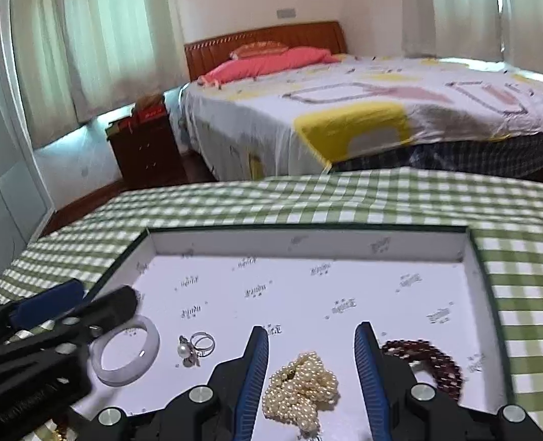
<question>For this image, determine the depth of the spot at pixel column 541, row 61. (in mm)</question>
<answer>~861 mm</answer>
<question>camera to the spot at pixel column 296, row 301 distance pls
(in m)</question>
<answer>~0.231 m</answer>
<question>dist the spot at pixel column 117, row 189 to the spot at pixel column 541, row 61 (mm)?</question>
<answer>~2837 mm</answer>
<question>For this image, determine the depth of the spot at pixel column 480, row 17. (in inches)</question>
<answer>~41.8 in</answer>
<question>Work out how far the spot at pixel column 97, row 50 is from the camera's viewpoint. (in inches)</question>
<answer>~68.7 in</answer>
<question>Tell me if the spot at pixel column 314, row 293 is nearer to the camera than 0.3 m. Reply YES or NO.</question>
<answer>YES</answer>
